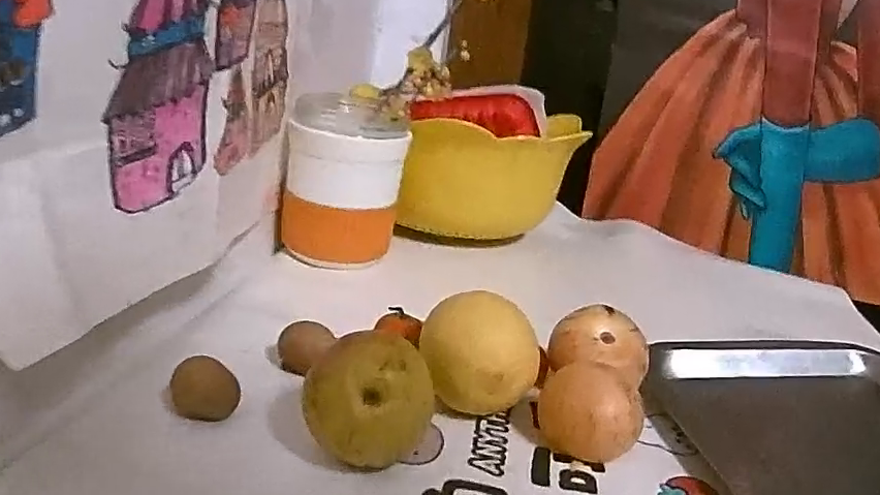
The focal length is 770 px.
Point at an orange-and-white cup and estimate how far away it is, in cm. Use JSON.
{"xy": [343, 183], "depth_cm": 49.2}
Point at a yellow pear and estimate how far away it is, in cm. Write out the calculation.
Location: (480, 350)
Edge pixels: (458, 293), (504, 413)
Span in pixels = sqrt((504 - 458)^2 + (413 - 293)^2) = 129 px
True span: about 5.7 cm
Distance from the camera = focal length * true span / span in pixels = 770 * 5.7 / 129 = 34.0 cm
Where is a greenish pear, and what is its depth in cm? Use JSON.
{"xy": [369, 400], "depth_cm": 28.0}
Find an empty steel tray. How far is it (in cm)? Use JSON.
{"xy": [878, 446], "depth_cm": 35.6}
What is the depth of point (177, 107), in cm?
33.1
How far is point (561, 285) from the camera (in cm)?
55.3
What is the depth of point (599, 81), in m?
0.900
